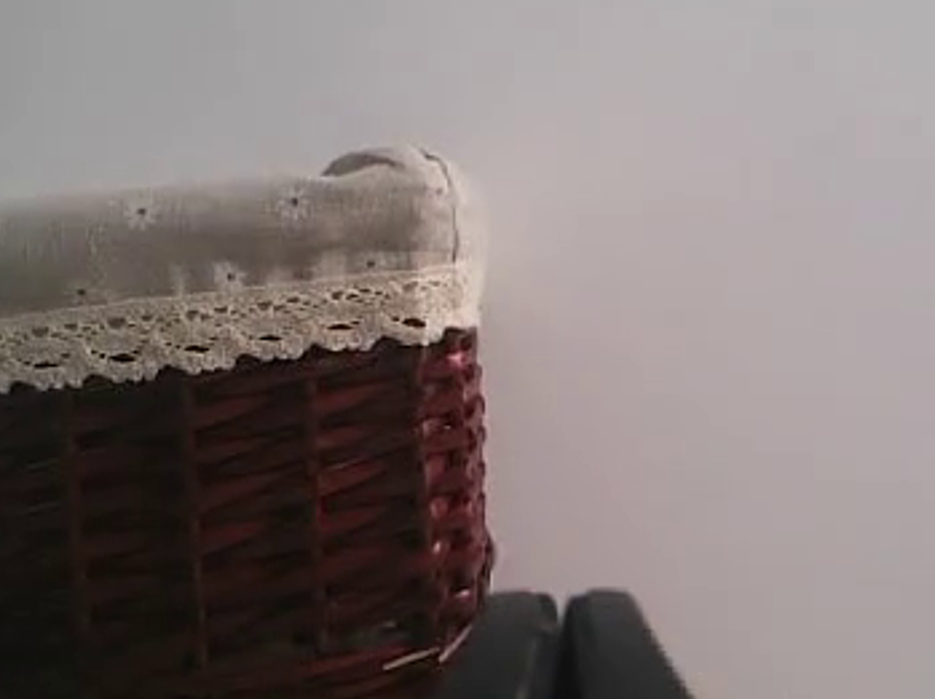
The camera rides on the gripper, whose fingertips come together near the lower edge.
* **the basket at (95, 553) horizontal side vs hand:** left
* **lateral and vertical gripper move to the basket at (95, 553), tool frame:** left by 14.6cm; down by 15.2cm
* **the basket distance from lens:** 43.7cm
